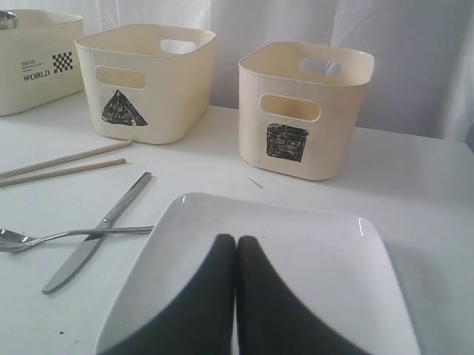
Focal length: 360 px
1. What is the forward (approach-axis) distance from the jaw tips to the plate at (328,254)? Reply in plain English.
220mm in the pointing direction.
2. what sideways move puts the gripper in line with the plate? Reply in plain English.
Roughly 99mm to the right.
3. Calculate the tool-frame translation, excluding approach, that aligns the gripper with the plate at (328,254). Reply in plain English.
It's 99mm to the right and 152mm down in the gripper's frame.
